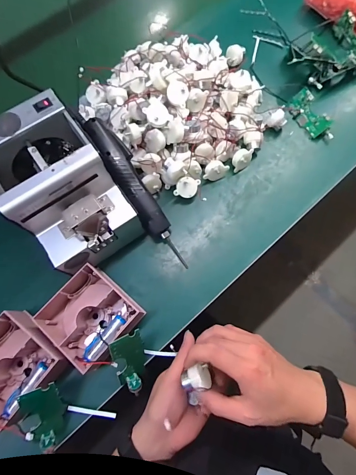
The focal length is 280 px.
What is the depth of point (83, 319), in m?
0.364
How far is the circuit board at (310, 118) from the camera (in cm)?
49.6
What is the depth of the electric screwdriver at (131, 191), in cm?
42.1
